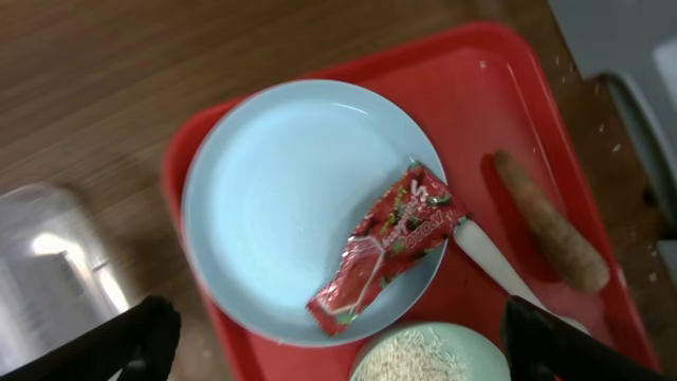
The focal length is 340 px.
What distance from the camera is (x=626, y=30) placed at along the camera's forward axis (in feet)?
0.815

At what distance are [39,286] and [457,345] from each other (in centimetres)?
30.5

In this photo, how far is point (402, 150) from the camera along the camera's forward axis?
26.2 cm

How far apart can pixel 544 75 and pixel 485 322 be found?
204 mm

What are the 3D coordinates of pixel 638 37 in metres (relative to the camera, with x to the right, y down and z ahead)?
(0.215, -0.111, 0.244)

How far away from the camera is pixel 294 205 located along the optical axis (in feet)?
0.851

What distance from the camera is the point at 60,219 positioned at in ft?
0.788

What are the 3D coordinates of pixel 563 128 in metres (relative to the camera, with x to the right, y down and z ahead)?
(0.180, -0.051, 0.273)

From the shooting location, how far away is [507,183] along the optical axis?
270mm

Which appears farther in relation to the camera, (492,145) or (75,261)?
(492,145)

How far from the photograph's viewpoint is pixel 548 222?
10.24 inches

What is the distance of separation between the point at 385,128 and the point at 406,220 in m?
0.071

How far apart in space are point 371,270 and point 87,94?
0.808 feet

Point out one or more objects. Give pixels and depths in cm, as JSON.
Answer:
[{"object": "red tray", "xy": [477, 106], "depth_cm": 28.3}, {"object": "plate", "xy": [276, 181], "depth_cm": 25.9}]

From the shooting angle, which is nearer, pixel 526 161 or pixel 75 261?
pixel 75 261

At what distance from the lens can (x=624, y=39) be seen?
252 millimetres

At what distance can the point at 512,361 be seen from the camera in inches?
3.44

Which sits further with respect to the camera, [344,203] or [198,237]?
[344,203]
